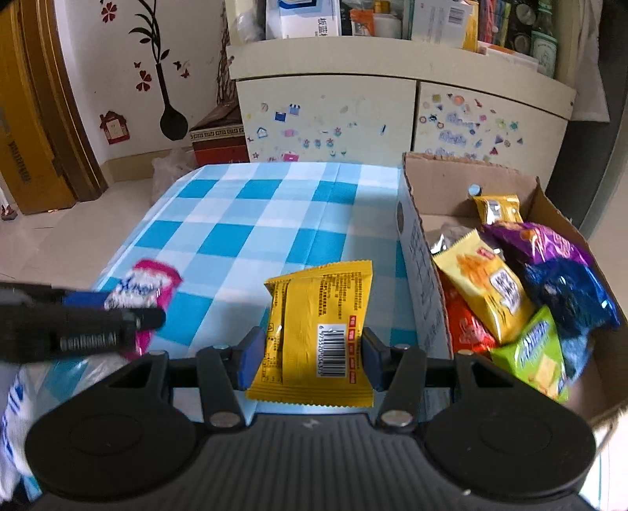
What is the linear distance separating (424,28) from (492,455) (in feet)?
1.415

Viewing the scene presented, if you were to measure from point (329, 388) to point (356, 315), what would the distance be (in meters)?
0.035

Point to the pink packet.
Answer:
[145, 287]

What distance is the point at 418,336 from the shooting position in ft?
0.715

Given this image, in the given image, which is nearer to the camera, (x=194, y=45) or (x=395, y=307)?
(x=395, y=307)

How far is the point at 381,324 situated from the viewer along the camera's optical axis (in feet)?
0.796

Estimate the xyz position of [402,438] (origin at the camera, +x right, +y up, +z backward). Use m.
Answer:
(0.018, -0.034, -0.050)

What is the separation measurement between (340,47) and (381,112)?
11.2 centimetres

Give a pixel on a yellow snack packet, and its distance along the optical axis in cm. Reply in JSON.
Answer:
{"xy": [318, 334], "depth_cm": 13.1}

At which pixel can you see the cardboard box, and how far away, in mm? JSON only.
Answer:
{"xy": [420, 252], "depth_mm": 222}

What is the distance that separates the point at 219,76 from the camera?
2.300ft

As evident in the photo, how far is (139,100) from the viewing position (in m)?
0.814

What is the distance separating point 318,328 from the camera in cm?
13.2

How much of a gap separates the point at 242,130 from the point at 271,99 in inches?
9.24

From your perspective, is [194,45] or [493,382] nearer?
[493,382]

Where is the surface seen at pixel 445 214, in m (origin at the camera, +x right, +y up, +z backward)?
(0.159, 0.065, -0.322)

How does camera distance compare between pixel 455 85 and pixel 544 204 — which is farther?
pixel 455 85

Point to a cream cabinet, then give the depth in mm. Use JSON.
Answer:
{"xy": [393, 114], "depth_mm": 367}

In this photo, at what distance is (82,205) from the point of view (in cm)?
98.9

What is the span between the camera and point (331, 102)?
0.371m

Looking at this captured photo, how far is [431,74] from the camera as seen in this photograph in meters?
0.309
